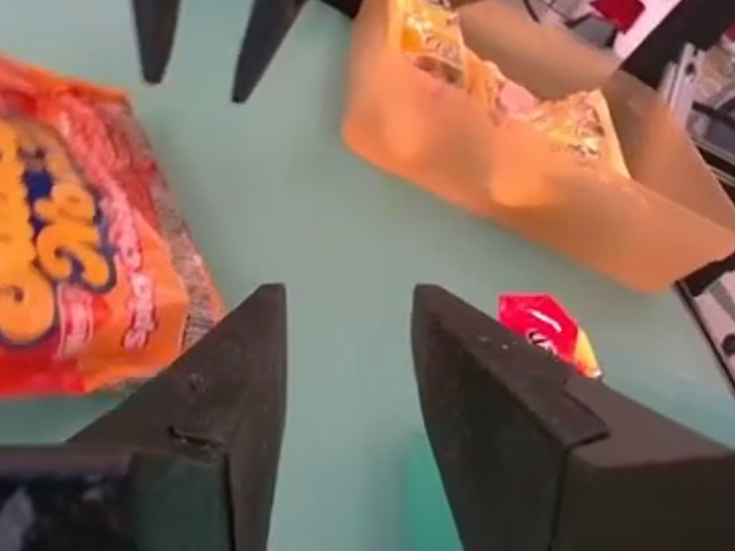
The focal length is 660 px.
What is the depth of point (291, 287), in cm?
27.8
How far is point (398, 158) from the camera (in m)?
0.37
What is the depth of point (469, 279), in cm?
33.9
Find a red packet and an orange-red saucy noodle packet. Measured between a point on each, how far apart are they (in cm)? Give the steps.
Red packet: pixel (532, 313), depth ≈ 20.2 cm
Orange-red saucy noodle packet: pixel (41, 293), depth ≈ 17.2 cm
Offset in the image plane ≈ 14.1 cm
Depth offset = 20.2 - 17.2 = 3.0 cm
Distance = sqrt(offset in the image plane^2 + depth offset^2) = sqrt(14.1^2 + 3.0^2) = 14.4 cm
